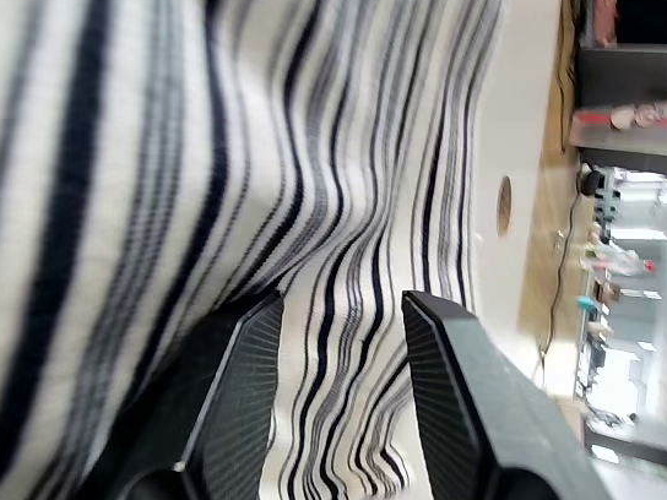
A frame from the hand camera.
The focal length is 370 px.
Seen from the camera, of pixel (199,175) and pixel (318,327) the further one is pixel (318,327).
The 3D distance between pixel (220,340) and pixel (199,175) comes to 1 inch.
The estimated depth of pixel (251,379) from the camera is 3 inches.
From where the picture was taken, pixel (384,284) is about 5 inches away.
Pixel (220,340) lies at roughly 3 inches from the camera.
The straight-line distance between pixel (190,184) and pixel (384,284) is 3 inches.
